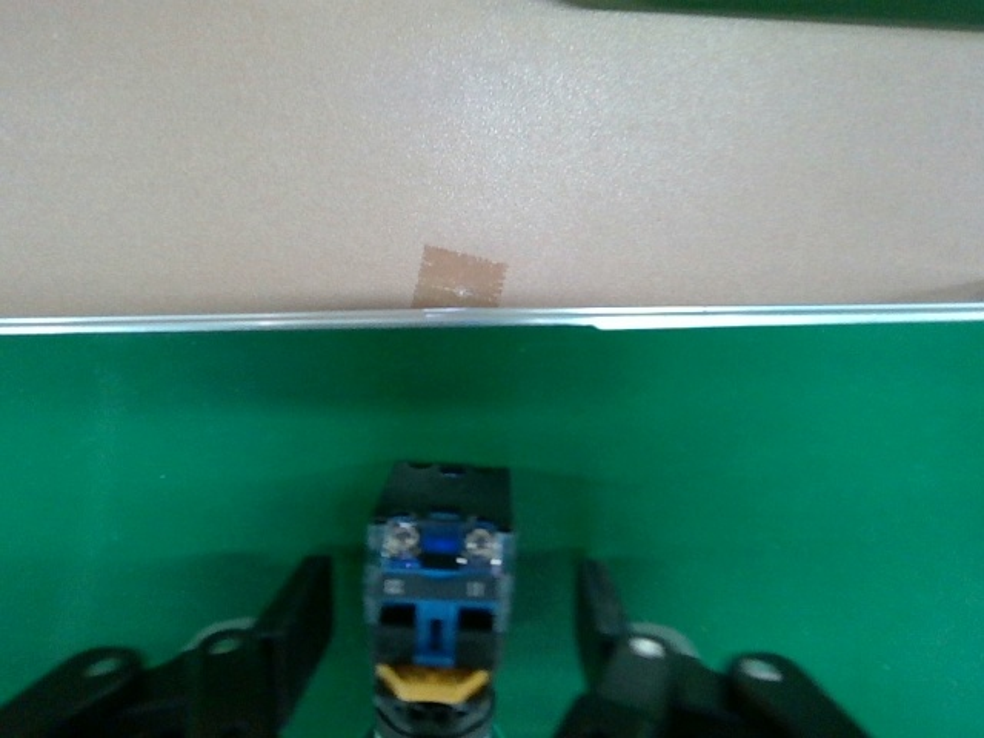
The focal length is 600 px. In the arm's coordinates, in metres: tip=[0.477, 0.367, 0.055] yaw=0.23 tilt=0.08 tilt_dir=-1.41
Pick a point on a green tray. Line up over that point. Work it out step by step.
Green tray: at (774, 483)
Where the gripper would land: (456, 588)
Offset right in the image ≈ 0.081 m
Offset up in the image ≈ 0.033 m
Image right, in the arm's axes = (cos(yaw), sin(yaw)) = (cos(0.23), sin(0.23)) = (0.974, 0.228)
Image up, in the arm's axes = (-sin(yaw), cos(yaw)) = (-0.228, 0.974)
Move = offset right × image right + offset up × image up = 0.081 × (0.974, 0.228) + 0.033 × (-0.228, 0.974) = (0.071, 0.051) m
New position = tip + move = (0.477, 0.367) + (0.071, 0.051) = (0.548, 0.418) m
Length of the move = √(0.071² + 0.051²) = 0.087 m
Lined up already (within 0.02 m)? 0.087 ≥ 0.02, so no
